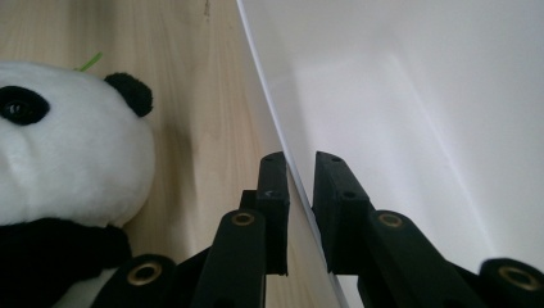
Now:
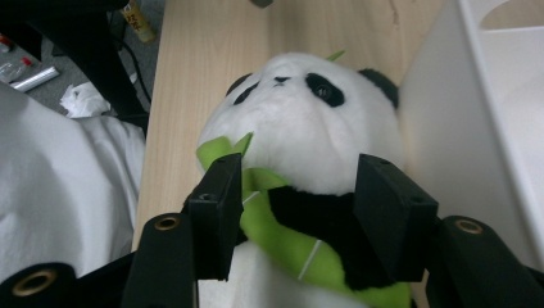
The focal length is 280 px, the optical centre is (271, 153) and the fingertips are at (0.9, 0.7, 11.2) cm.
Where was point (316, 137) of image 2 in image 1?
out of view
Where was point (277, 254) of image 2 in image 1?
out of view
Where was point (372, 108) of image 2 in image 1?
[81, 122]
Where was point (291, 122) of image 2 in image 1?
out of view
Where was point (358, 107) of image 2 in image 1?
[57, 123]
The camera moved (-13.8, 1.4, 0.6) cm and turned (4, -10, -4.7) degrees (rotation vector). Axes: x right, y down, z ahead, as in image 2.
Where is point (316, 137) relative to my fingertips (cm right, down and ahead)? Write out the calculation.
Match in image 1: out of view, so can't triangulate
Depth ≈ 14.5 cm
Right of the camera = (x − centre x) × depth / focal length = (316 − 271) × 14.5 / 280 = 2.3 cm
Down from the camera = (y − centre y) × depth / focal length = (137 − 153) × 14.5 / 280 = -0.8 cm
From the fingertips = (right, down, depth) − fingertips = (2.3, -0.8, 14.5) − (0.9, 0.7, 11.2) = (1.4, -1.5, 3.3) cm
Between the fingers? no
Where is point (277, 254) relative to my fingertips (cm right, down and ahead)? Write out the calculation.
Match in image 1: out of view, so can't triangulate
Depth ≈ 12.4 cm
Right of the camera = (x − centre x) × depth / focal length = (277 − 271) × 12.4 / 280 = 0.3 cm
Down from the camera = (y − centre y) × depth / focal length = (254 − 153) × 12.4 / 280 = 4.5 cm
From the fingertips = (right, down, depth) − fingertips = (0.3, 4.5, 12.4) − (0.9, 0.7, 11.2) = (-0.6, 3.8, 1.2) cm
Between the fingers? no
